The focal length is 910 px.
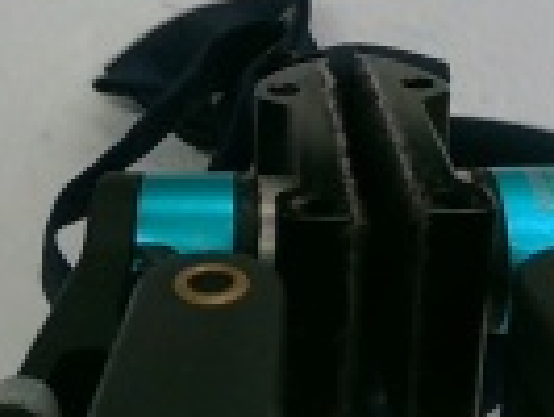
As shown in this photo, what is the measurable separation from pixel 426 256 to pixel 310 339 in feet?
0.04

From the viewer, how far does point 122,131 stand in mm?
200

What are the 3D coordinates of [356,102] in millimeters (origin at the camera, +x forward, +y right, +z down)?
(116, 10, -14)

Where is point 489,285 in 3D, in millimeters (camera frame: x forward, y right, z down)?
(84, 19, 7)

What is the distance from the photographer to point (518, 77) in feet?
0.65

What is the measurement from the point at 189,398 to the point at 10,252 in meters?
0.14

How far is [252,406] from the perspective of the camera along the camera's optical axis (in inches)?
2.33

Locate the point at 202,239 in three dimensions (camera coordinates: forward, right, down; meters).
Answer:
(0.087, -0.007, 0.003)

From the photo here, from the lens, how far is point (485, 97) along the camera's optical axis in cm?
19.6

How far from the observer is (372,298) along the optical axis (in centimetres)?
9.3

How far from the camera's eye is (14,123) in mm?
204

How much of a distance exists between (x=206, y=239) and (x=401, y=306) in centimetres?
1.9

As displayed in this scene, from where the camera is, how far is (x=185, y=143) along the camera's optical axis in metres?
0.20

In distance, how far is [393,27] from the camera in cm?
20.7

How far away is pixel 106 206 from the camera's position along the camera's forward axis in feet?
0.29

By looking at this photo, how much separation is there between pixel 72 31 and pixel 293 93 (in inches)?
4.41
